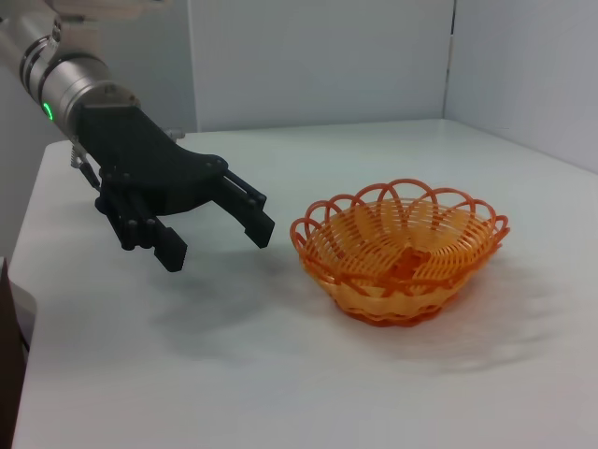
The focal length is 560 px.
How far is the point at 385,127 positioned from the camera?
871mm

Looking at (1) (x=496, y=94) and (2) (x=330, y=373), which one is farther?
(1) (x=496, y=94)

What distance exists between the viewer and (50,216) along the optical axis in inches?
20.21

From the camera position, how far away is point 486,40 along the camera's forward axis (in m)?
0.815

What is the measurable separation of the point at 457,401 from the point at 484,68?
65.0cm

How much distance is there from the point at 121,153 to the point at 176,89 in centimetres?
75.1

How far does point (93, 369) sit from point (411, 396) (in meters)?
0.169

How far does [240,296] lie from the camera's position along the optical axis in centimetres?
38.2

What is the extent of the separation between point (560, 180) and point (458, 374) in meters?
0.399

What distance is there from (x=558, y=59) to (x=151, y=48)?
2.272 feet

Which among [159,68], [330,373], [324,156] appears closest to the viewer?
[330,373]

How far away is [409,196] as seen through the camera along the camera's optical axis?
574 mm

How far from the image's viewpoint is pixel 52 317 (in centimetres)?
35.7

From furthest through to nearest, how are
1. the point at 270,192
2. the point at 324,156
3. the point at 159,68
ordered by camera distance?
the point at 159,68
the point at 324,156
the point at 270,192

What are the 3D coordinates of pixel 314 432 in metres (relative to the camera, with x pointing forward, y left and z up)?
(0.264, -0.004, -0.096)

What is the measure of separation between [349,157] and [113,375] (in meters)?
0.465

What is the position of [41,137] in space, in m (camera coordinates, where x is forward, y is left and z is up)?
(1.065, 0.491, 0.166)

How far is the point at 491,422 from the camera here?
271mm

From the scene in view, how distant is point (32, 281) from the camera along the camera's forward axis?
401 millimetres

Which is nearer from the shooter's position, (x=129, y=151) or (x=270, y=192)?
(x=129, y=151)

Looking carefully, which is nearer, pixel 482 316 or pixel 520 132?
pixel 482 316

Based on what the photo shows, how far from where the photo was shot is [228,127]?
2.778 ft

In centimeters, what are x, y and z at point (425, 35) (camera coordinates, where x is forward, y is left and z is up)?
(87.5, -18.5, 29.3)
